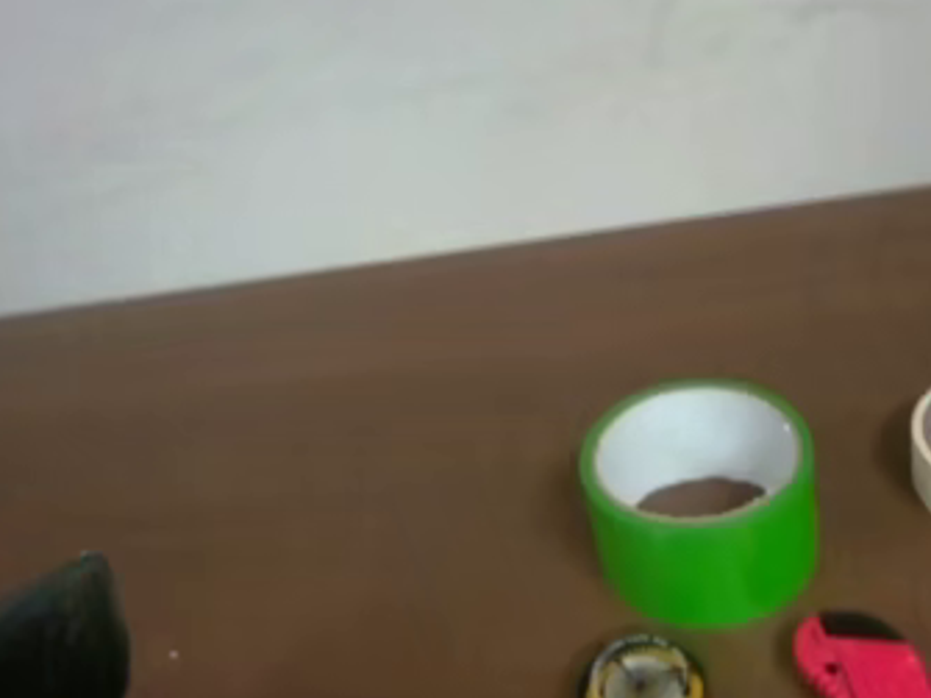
**Question:** From the camera's view, to reach the green roll, which way must the red box cutter travel horizontally?
**Answer:** Left

**Question:** Does the gripper undershoot the green roll with its fingertips when it advances 9 centimeters in its pointing direction? Write 1 for yes and 0 for no.
**Answer:** 1

